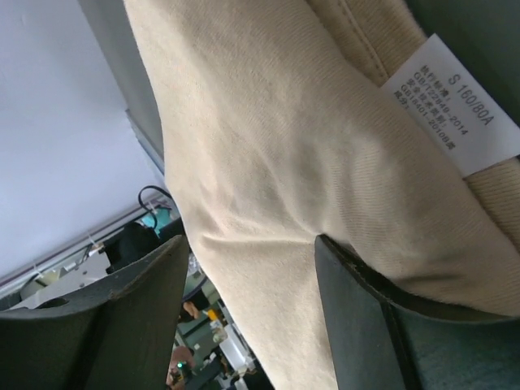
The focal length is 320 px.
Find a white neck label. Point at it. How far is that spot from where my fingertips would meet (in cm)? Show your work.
Where the fingertips would meet: at (251, 241), depth ≈ 14.9 cm
White neck label: at (470, 109), depth ≈ 7.0 cm
Forward = object depth - fingertip depth = 7.0 - 14.9 = -7.9 cm
Right of the fingertips ≈ 5.0 cm
Down from the fingertips ≈ -4.0 cm
Distance = √(forward² + right² + down²) = √((-7.9)² + 5.0² + (-4.0)²) = 10.2 cm
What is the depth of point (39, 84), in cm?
54.1
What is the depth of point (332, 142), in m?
0.10
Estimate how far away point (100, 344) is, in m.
0.07
